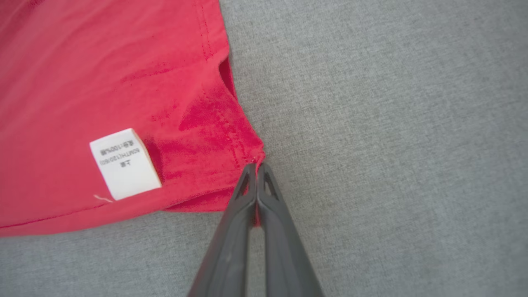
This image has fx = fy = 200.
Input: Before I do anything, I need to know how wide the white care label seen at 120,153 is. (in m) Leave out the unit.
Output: 0.025
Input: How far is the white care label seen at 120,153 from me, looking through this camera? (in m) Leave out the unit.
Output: 0.098
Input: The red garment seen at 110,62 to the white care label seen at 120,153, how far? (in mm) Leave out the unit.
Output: 70
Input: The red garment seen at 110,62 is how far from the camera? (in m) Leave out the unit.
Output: 0.127
